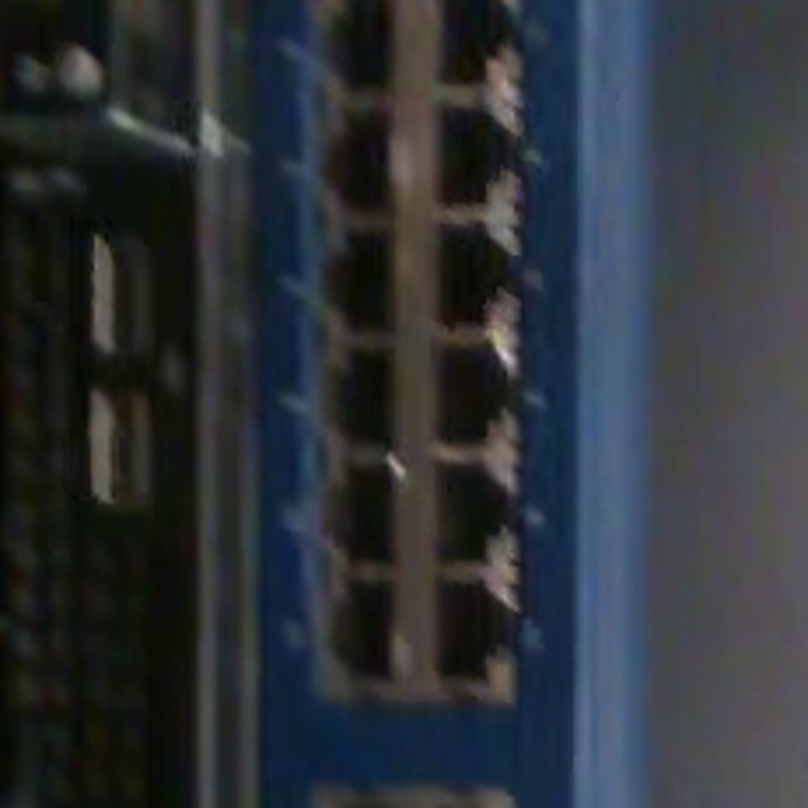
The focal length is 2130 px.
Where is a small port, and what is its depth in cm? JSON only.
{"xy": [473, 138], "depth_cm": 25.2}
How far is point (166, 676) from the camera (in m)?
0.26
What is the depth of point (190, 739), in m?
0.26
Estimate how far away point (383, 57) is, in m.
0.26
